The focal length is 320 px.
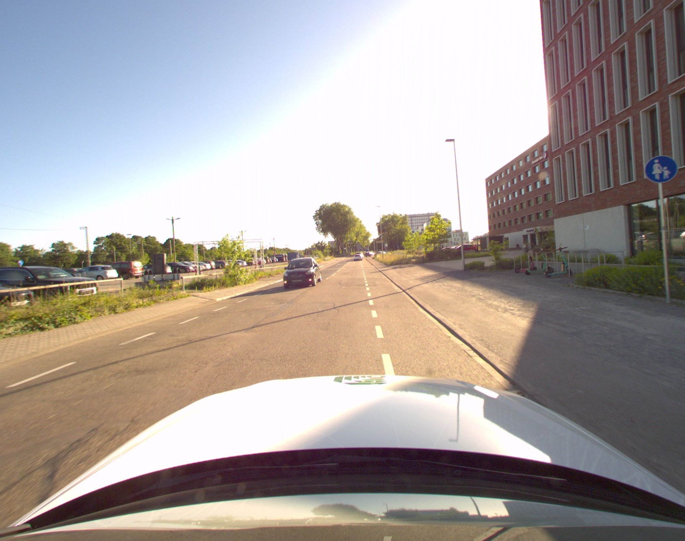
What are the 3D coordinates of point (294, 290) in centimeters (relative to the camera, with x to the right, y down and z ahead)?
(-206, 85, 1382)

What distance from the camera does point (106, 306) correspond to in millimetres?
10751

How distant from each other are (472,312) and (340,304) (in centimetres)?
380

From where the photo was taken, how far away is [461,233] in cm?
2048

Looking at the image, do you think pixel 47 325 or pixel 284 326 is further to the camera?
pixel 47 325

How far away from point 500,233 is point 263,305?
226ft

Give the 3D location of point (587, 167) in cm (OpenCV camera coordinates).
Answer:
(1379, -569, 1698)

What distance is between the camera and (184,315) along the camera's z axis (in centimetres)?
950

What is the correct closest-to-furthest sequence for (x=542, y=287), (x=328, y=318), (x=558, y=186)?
(x=328, y=318) < (x=542, y=287) < (x=558, y=186)

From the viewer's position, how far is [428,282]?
14331 mm

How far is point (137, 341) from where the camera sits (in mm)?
6410

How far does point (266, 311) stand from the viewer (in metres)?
8.81

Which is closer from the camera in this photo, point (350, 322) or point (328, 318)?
point (350, 322)

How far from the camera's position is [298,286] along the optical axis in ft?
52.5

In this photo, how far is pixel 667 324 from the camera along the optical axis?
16.8ft

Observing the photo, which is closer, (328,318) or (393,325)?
(393,325)

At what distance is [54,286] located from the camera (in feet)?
38.0

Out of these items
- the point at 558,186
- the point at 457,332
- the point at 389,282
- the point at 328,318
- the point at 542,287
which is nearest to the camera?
the point at 457,332

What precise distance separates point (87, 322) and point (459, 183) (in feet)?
65.3

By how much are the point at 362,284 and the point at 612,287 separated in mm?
9421

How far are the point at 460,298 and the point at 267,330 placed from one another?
5755mm

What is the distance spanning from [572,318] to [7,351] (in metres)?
10.9

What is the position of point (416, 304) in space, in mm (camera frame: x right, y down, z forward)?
(2277, 1007, 9615)
